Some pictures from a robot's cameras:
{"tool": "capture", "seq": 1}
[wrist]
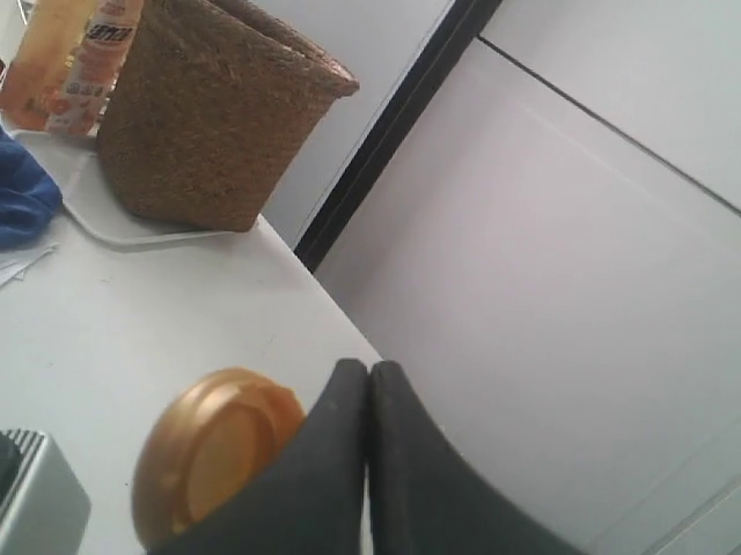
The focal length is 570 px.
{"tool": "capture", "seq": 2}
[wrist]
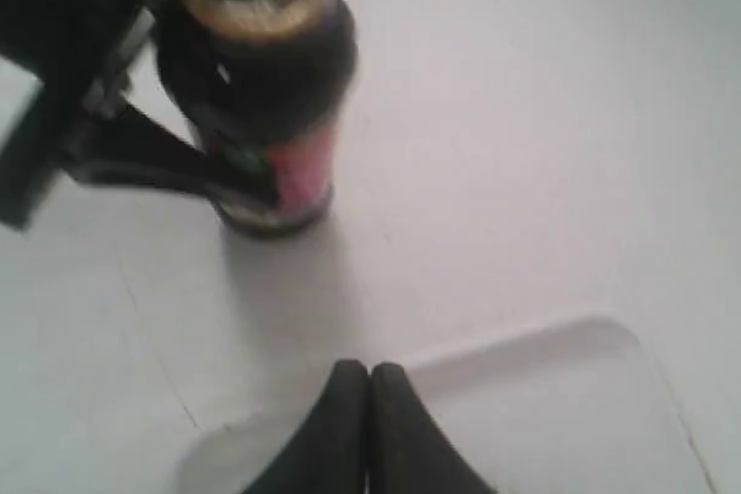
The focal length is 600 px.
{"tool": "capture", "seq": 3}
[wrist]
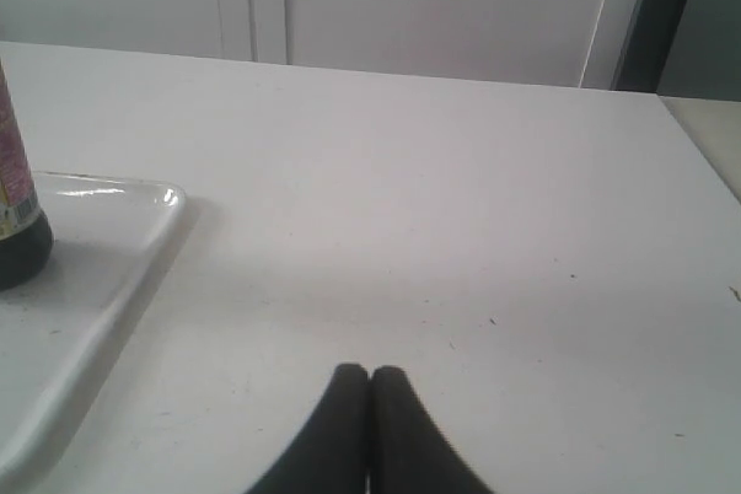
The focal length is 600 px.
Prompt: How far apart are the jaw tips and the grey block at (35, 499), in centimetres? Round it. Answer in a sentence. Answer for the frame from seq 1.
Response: I estimate 8 cm.

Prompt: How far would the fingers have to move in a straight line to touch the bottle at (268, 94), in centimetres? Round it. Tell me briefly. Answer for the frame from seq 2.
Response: 11 cm, roughly.

